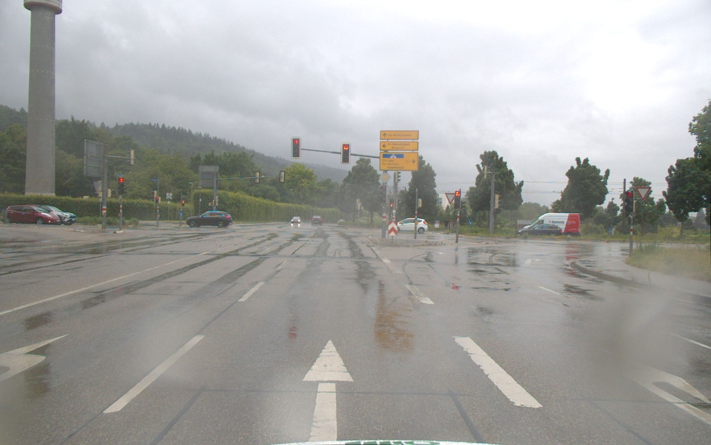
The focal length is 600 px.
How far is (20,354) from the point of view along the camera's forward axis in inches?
255

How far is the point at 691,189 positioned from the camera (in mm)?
65702

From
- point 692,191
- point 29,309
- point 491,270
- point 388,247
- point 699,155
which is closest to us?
point 29,309

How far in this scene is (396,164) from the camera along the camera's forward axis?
40059 millimetres

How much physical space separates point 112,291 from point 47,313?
244cm

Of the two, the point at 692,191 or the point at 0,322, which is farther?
the point at 692,191

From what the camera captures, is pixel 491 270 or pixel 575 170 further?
pixel 575 170

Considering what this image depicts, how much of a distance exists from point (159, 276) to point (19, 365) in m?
8.29

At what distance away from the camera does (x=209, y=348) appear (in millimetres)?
6877

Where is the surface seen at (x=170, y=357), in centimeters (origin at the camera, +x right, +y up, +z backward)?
(-203, -140, -638)

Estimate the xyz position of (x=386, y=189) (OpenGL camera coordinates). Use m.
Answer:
(1.42, 1.56, -33.04)

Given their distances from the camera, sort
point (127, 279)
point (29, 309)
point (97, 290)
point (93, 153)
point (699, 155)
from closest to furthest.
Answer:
point (29, 309) < point (97, 290) < point (127, 279) < point (699, 155) < point (93, 153)

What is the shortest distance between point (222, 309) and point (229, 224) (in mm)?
53096

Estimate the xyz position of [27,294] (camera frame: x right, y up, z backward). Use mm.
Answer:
(-6094, -1321, -10903)

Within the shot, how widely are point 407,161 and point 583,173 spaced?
36.0m

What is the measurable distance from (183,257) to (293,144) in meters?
21.1

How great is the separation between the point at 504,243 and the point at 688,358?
115 ft

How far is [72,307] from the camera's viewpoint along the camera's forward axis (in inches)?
381

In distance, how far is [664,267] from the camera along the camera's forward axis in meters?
19.2

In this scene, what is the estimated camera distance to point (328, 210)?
40246 mm

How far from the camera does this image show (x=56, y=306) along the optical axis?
9429mm

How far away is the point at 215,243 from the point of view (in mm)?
28717

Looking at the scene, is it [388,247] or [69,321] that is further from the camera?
[388,247]
